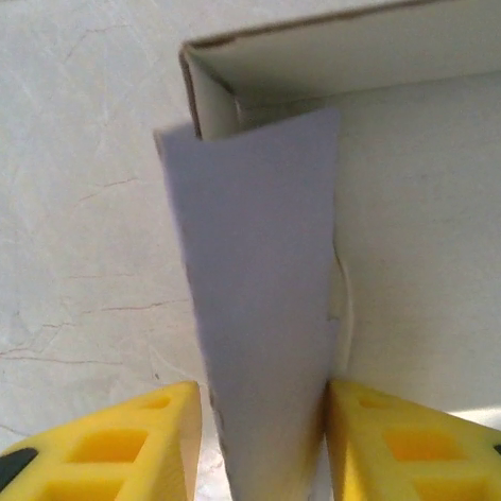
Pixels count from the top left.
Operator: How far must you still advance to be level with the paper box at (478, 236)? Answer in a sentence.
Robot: Only counting the approach direction, the paper box at (478, 236) is forward of the fingertip plane by 3.0 cm.
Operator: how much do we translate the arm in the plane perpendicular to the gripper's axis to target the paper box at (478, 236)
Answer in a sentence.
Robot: The gripper is lined up with the paper box at (478, 236) once it moves 5.6 cm right and 2.8 cm up.
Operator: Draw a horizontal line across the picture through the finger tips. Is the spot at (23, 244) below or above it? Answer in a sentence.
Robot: In the picture, the spot at (23, 244) is above the finger tips.
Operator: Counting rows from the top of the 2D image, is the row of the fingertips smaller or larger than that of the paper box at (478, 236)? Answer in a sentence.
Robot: The row number is larger for the fingertips.
